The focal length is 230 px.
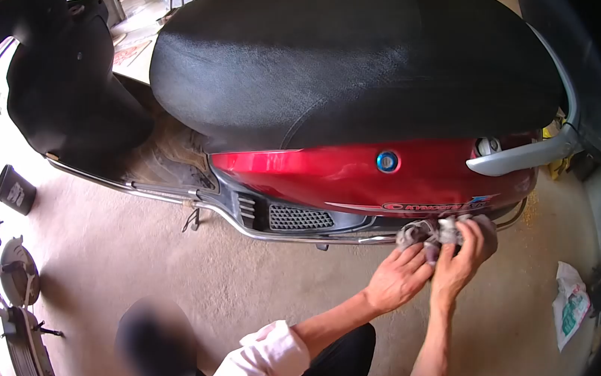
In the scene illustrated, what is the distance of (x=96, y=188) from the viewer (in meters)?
0.898

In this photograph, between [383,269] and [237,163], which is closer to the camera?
[383,269]

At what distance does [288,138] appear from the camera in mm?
267

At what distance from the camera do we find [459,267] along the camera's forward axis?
28.5 cm

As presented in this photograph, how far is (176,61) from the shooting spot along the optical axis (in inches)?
10.66

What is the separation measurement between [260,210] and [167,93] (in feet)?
1.048

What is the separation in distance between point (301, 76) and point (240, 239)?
70.8 centimetres

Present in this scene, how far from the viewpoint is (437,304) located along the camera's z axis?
302 millimetres

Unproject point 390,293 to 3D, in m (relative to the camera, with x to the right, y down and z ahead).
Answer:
(0.155, 0.174, 0.339)

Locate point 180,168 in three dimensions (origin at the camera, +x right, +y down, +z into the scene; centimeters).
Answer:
(-35.6, -6.2, 62.1)

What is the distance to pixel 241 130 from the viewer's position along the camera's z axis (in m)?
0.287

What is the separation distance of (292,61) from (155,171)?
0.625 meters

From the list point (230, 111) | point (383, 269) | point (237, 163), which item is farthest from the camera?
point (237, 163)

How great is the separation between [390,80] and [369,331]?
0.546m

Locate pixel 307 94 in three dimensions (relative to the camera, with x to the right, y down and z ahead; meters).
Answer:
(0.008, -0.097, 0.226)

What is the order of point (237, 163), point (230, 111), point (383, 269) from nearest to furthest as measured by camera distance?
1. point (230, 111)
2. point (383, 269)
3. point (237, 163)

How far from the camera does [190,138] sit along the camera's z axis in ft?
2.146

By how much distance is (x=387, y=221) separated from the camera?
0.438 m

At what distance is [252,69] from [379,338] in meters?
0.857

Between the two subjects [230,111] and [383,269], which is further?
[383,269]

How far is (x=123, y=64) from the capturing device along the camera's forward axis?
1627 mm

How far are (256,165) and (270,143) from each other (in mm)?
204
